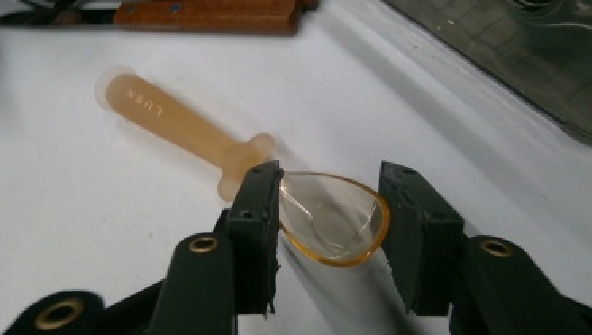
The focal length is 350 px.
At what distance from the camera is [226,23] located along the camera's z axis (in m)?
0.16

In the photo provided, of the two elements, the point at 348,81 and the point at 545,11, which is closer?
the point at 545,11

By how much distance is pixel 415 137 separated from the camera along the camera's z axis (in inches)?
4.72

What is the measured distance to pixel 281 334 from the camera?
101 millimetres

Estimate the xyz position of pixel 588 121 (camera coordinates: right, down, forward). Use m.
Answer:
(0.087, -0.014, 0.103)

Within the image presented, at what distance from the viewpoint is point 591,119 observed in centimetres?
10.1

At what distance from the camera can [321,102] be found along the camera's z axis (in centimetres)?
13.5

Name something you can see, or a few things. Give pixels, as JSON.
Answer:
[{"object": "clear bowl", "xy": [327, 224]}]

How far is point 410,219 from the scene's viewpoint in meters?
0.07

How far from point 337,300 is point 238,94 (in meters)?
0.09

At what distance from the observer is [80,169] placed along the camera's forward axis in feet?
0.48

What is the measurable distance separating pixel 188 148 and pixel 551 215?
0.391 ft

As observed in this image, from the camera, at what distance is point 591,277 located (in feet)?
0.30

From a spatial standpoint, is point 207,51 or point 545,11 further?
point 207,51

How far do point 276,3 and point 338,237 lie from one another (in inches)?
4.35

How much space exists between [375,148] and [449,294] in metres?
0.06

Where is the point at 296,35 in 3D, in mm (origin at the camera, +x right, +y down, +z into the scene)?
(0, -59, 154)

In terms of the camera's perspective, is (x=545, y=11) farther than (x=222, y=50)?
No
